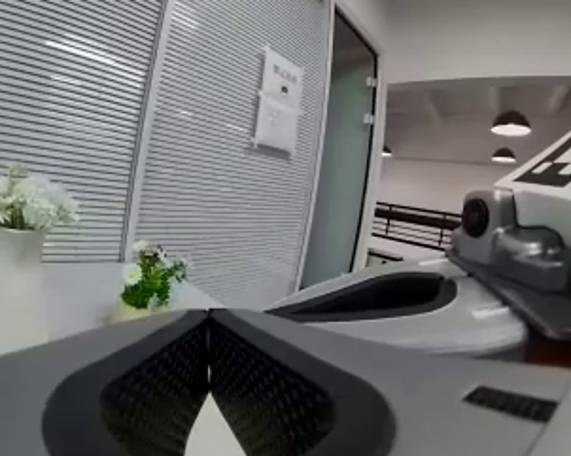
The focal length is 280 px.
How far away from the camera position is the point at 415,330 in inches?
4.03

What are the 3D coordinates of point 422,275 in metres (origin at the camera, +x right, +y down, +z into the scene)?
(0.067, 0.024, 0.142)

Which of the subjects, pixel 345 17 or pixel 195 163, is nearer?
pixel 195 163

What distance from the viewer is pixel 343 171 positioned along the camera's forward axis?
8.337ft

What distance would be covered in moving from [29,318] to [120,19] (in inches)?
35.79

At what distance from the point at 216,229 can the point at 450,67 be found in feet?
7.986

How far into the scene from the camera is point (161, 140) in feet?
2.992

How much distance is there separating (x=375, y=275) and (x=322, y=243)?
8.030 ft

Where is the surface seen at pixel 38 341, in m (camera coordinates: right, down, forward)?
(-0.332, 0.184, 0.308)

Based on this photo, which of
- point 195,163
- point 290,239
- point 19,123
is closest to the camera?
point 19,123

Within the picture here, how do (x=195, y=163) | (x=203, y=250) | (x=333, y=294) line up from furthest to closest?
(x=203, y=250) → (x=195, y=163) → (x=333, y=294)

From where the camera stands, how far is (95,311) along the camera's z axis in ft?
1.813

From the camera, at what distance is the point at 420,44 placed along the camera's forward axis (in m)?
2.296

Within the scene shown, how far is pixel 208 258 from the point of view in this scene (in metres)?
1.231

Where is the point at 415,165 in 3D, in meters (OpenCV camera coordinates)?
(2.078, -0.913, 4.475)

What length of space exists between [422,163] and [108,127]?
181.10 inches

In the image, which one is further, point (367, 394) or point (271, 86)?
point (271, 86)

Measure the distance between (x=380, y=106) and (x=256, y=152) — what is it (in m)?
1.722

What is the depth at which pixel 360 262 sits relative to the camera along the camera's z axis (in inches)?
100.36

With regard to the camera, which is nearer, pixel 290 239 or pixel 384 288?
pixel 384 288

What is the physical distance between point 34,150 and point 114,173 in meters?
0.265

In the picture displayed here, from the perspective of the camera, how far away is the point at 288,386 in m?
0.075

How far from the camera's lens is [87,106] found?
0.667 meters
